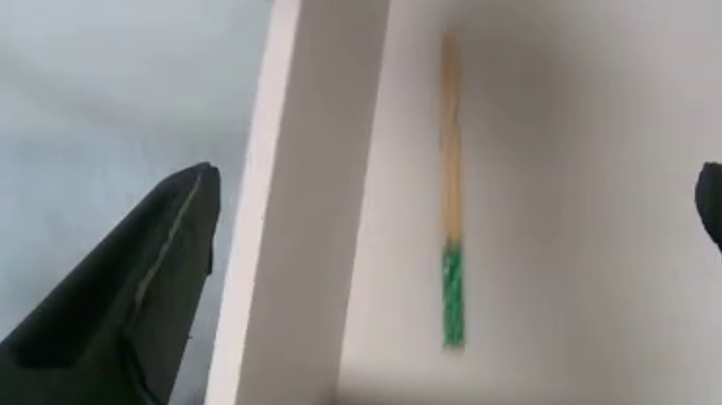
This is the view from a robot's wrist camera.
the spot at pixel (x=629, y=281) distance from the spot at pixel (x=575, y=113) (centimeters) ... 12.1
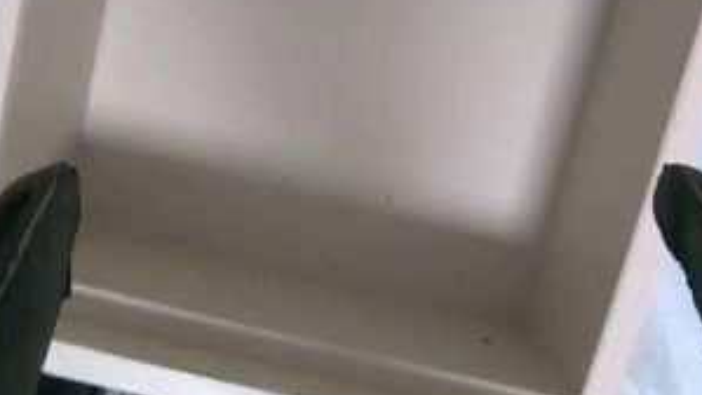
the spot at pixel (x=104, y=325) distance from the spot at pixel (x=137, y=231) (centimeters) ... 14.6
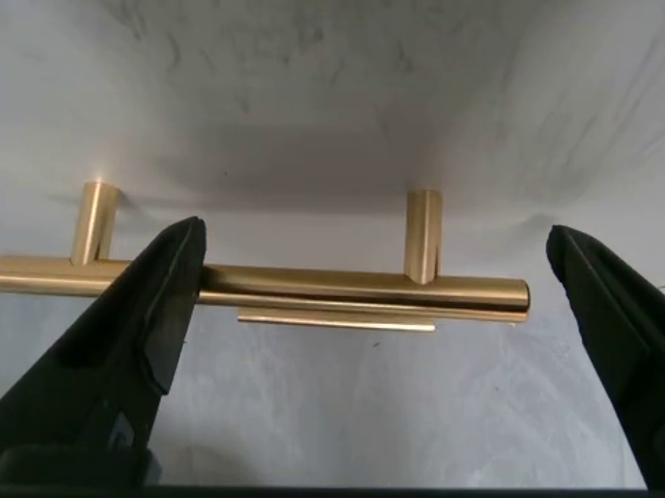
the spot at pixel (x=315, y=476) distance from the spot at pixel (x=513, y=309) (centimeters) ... 45.7
